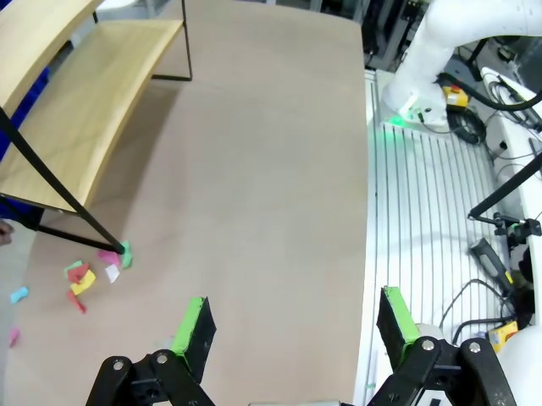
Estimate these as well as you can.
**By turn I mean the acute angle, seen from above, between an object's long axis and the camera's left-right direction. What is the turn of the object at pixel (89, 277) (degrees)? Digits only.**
44

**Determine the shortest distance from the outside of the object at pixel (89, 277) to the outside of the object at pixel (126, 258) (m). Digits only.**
0.050

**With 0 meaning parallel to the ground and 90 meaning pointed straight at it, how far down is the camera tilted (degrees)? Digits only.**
64

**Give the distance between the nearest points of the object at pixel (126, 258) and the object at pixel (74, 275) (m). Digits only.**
0.059

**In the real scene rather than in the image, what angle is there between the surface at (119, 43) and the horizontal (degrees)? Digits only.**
1

